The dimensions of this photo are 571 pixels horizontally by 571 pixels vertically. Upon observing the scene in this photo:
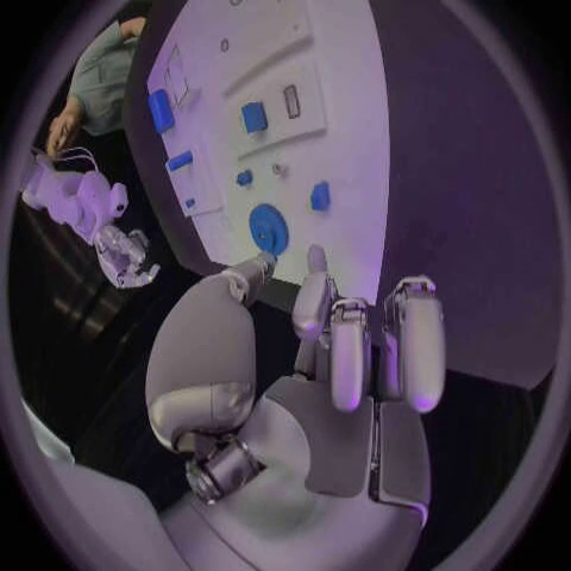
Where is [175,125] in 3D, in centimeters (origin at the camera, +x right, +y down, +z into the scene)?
(-19.6, -22.1, 18.6)

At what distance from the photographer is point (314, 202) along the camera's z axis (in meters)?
0.139

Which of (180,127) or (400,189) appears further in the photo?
(180,127)

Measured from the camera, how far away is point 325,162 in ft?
0.437

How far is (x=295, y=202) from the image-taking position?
0.176 metres

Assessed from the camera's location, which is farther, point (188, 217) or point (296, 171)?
point (188, 217)

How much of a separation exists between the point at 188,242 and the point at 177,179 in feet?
0.669

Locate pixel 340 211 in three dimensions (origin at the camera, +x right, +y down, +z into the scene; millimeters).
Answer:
(53, -61, 154)

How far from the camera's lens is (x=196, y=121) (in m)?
0.165

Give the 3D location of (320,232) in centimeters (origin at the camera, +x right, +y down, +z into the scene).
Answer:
(3.7, -4.9, 18.2)

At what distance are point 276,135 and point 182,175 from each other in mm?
220

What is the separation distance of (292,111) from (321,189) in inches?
2.56

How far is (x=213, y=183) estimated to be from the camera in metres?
0.219

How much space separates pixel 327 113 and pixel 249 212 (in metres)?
0.152

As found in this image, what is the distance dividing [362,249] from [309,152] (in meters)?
0.096

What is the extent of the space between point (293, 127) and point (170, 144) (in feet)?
0.889

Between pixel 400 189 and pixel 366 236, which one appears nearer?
pixel 400 189

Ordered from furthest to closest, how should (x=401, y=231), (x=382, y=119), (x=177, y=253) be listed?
(x=177, y=253) > (x=401, y=231) > (x=382, y=119)

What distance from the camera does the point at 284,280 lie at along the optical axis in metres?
0.266

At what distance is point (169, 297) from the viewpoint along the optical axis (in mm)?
1022

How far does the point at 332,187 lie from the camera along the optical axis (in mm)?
145

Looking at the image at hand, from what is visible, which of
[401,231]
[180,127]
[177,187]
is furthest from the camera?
[177,187]

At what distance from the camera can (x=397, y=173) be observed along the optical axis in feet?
0.346
